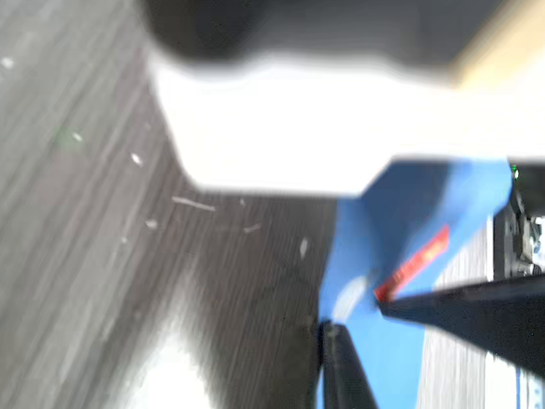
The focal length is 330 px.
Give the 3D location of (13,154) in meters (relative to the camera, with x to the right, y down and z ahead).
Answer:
(-0.069, -0.014, 0.097)

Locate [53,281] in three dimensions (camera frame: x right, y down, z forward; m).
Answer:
(-0.059, 0.019, 0.102)

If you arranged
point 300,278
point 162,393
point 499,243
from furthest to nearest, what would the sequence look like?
1. point 499,243
2. point 300,278
3. point 162,393

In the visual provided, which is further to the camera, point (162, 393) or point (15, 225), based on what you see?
point (162, 393)

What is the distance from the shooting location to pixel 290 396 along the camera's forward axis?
0.238ft

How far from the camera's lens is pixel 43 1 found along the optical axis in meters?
0.101

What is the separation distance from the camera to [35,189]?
0.328 ft

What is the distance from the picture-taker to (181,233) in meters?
0.123

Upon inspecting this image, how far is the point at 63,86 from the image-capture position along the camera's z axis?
0.104 meters

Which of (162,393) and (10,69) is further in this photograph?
(162,393)

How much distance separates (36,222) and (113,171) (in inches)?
0.90

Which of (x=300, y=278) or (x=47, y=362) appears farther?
(x=300, y=278)

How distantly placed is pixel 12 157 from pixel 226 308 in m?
0.079

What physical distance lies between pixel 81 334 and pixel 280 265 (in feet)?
0.236

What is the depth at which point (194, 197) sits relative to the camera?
12.6 cm

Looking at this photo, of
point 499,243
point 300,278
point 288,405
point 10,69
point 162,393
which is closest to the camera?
point 288,405

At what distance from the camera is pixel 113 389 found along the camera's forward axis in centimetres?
11.0

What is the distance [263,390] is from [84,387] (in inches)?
2.49

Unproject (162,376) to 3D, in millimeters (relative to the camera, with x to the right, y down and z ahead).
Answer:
(-34, 50, 118)

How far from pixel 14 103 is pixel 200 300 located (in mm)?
79

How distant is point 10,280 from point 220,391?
2.89 inches

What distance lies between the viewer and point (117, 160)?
11.2 cm

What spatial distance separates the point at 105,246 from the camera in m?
0.110
